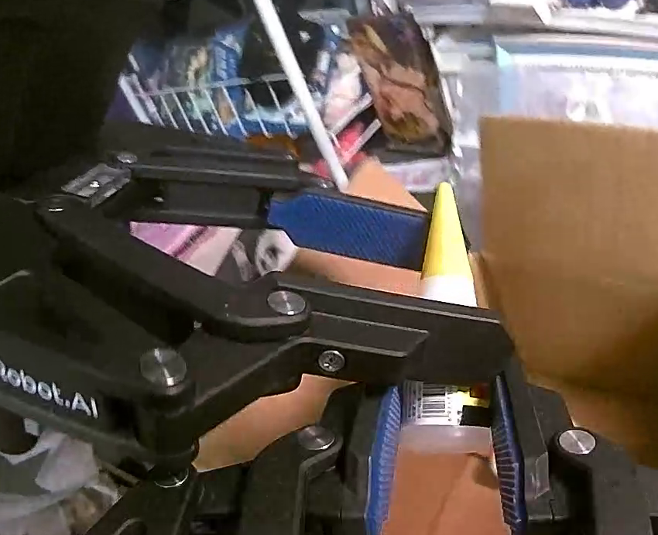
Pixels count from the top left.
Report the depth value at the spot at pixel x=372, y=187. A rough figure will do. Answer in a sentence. The spot at pixel x=372, y=187 is at a depth of 20 cm.
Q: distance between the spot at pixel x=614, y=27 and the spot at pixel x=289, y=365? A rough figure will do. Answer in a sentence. distance from the spot at pixel x=614, y=27 to the spot at pixel x=289, y=365 is roughly 32 cm
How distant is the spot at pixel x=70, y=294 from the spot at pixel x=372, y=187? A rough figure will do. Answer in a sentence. Between the spot at pixel x=372, y=187 and the spot at pixel x=70, y=294, the distance is 14 cm.
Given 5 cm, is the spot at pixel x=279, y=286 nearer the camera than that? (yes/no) no
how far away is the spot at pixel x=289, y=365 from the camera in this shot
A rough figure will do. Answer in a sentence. The scene depth at the spot at pixel x=289, y=365 is 8 cm.
